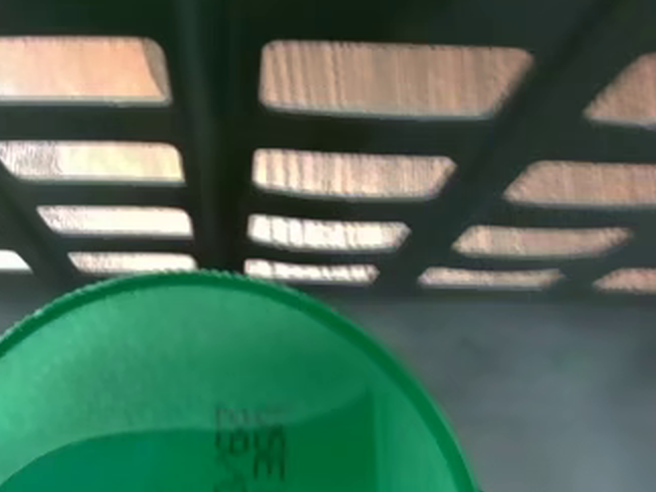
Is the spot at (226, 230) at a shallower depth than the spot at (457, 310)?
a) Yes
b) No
a)
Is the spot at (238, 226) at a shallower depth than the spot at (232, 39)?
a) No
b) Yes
a)
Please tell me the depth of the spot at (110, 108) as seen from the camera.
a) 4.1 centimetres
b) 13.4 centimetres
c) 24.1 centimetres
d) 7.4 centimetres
d)
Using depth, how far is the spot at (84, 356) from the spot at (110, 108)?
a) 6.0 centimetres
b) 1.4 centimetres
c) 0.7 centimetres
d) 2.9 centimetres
d)
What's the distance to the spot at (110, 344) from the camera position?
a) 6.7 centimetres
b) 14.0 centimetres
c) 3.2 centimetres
a)
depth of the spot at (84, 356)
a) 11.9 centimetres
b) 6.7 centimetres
b)
